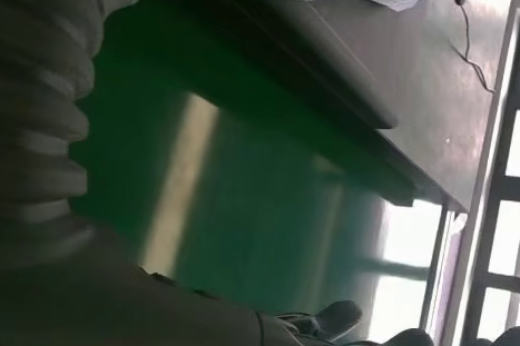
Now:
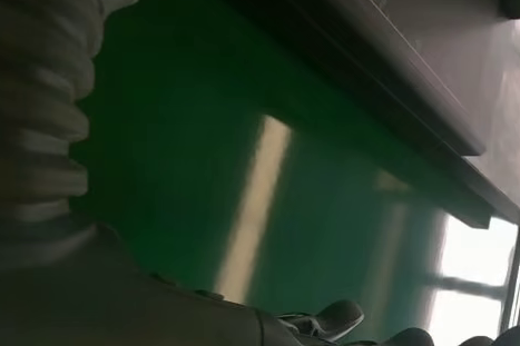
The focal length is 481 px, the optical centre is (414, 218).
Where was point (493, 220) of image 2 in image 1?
[416, 198]
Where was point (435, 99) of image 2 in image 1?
[344, 68]
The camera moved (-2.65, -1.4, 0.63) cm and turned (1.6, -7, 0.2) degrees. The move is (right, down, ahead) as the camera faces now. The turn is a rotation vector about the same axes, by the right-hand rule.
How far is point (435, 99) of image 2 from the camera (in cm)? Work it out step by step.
Same point in image 1: (344, 68)
Lens distortion: small
Corrected for the turn = (344, 68) rotated by (-1.6, 7, -0.2) degrees = (403, 84)
Shift in x = 403 - 435 = -32 px
Pixels from centre = 403 - 414 = -11 px
Depth = (focal length * move right - pixels from centre * move ahead) / shift = (481 * (-2.65) - (-11) * 0.63) / (-32) = (-1274.65 - (-6.93)) / (-32) = -1267.72 / (-32) = 39.6 cm
